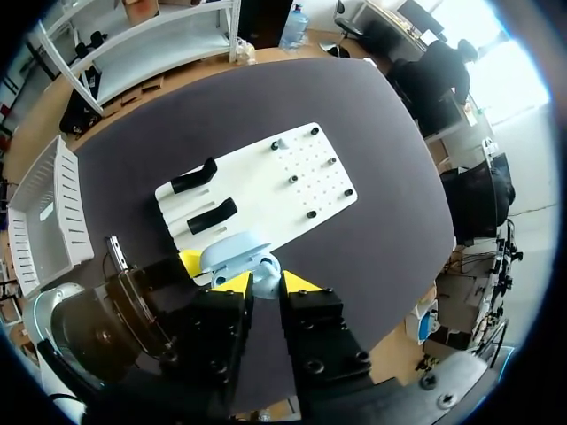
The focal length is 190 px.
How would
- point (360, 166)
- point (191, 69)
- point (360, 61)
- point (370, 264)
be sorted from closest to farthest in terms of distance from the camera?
point (370, 264) < point (360, 166) < point (360, 61) < point (191, 69)

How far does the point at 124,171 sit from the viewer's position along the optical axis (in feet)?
0.787

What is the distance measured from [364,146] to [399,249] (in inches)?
9.00

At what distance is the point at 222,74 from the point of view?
0.298 m

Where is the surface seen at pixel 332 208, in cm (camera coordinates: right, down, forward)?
(9.8, 0.3, 29.5)

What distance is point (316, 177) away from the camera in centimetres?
29.6

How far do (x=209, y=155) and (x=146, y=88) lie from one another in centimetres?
137.7

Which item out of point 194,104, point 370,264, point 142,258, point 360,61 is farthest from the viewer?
point 360,61

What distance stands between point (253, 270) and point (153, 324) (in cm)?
10.7

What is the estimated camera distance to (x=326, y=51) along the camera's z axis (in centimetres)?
138.3

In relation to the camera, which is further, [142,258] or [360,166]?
[360,166]

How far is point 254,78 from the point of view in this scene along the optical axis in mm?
310

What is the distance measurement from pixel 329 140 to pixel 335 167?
0.056 metres

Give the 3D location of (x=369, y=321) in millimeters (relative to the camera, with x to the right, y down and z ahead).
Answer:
(200, 237, 292)

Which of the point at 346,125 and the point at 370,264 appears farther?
the point at 346,125

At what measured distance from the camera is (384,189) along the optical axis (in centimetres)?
33.3

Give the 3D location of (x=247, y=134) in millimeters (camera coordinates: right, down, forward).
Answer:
(-40, -119, 290)

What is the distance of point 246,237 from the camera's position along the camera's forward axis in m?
0.111

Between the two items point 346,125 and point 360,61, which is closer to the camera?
point 346,125

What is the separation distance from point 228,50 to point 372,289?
5.168 feet

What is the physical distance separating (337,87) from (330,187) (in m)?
0.255

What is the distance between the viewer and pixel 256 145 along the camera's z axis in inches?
11.14

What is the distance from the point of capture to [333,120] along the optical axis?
1.080ft
